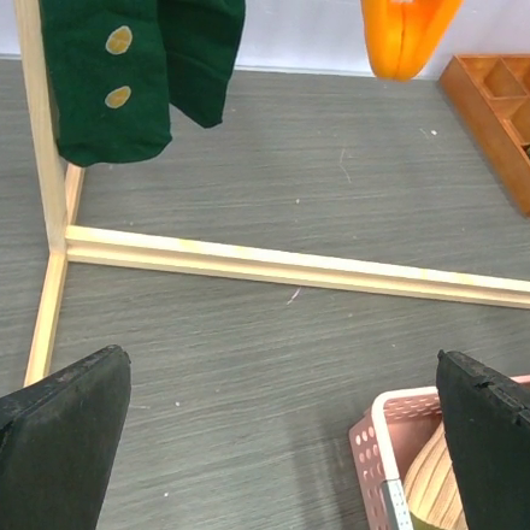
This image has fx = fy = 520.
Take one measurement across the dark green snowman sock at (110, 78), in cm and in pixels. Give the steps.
Physical span ≈ 7.1 cm
Opposite edges: (50, 84), (165, 74)
Span in pixels = √((165 − 50)² + (84 − 74)²) = 115 px
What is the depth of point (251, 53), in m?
0.669
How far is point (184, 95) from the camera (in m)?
0.381
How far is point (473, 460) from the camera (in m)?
0.118
